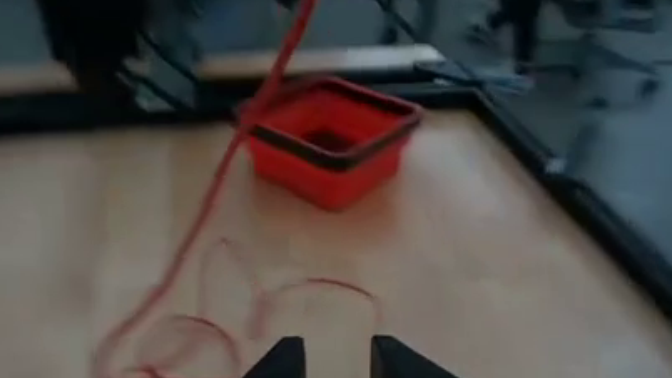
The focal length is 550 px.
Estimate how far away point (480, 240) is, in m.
0.39
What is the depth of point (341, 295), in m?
0.35
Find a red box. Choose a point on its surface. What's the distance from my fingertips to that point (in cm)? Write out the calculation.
Where the fingertips would meet: at (337, 359), depth ≈ 10.9 cm
Red box: at (331, 132), depth ≈ 48.7 cm
Ahead = object depth − fingertip depth = 48.7 − 10.9 = 37.8 cm
Right of the fingertips ≈ 3.1 cm
Down from the fingertips ≈ -13.9 cm
Straight-line distance = √(ahead² + right² + down²) = √(37.8² + 3.1² + (-13.9)²) = 40.4 cm
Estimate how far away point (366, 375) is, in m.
0.30
